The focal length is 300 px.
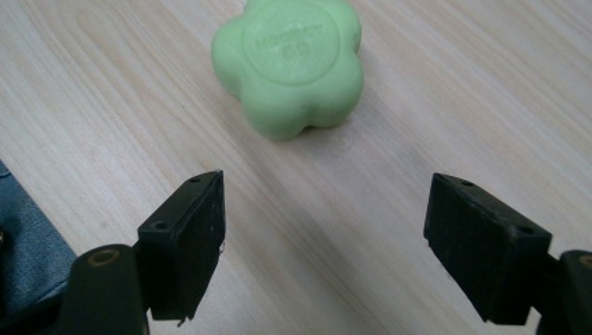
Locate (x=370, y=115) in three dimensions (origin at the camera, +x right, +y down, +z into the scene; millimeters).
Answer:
(37, -26, 150)

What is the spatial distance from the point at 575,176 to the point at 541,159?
1.8 centimetres

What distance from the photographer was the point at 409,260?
13.8 cm

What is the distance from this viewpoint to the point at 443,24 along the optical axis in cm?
16.2

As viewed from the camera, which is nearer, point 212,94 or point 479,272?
point 479,272

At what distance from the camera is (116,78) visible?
0.484 feet

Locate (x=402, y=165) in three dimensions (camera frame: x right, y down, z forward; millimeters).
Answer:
(52, -1, 146)

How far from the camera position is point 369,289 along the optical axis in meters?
0.135

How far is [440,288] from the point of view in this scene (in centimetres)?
13.6

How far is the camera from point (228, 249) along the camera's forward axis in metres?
0.135

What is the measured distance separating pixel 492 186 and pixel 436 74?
62 millimetres

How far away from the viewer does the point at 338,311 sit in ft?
0.434

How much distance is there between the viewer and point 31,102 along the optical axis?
0.471ft

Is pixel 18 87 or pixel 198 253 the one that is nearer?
pixel 198 253

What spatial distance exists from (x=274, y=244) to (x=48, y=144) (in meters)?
0.115

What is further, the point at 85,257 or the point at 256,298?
the point at 256,298

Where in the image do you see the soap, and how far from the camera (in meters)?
(291,63), 0.115 meters

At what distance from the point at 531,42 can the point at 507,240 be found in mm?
153
